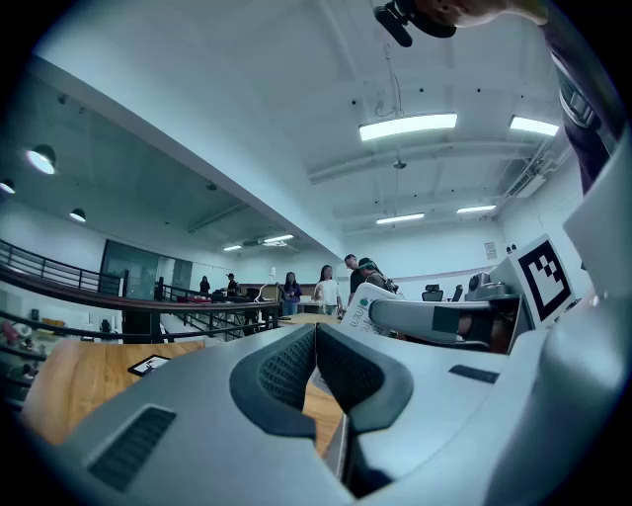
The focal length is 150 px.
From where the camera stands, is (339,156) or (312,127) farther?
(339,156)

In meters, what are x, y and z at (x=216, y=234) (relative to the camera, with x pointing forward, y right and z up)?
(6.152, -4.567, 0.755)

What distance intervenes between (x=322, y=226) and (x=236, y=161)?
8.267 feet

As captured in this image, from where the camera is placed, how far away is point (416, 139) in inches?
84.12

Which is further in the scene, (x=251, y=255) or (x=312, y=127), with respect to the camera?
(x=251, y=255)

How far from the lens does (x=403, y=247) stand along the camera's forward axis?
4893 millimetres

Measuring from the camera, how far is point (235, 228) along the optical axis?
566.3 cm

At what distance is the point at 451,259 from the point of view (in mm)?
4223

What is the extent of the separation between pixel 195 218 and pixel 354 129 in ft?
19.683

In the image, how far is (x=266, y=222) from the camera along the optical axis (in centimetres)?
526.1

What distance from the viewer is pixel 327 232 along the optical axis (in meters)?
3.972

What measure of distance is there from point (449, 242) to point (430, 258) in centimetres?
102.1

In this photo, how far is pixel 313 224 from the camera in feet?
10.506

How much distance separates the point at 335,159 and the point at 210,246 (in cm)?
651.4

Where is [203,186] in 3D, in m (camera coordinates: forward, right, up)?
(3.239, -2.961, 1.718)

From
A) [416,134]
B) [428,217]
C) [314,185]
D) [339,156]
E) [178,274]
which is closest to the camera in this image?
[416,134]

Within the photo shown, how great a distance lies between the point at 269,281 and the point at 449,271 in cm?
717.7

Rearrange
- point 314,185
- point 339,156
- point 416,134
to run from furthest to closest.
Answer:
point 314,185
point 339,156
point 416,134

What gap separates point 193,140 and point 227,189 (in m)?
0.644

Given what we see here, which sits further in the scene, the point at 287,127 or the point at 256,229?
the point at 256,229

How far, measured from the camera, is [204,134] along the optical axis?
1040mm

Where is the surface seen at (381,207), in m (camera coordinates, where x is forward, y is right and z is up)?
(4.240, 2.005, 1.342)

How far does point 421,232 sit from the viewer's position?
4776 mm
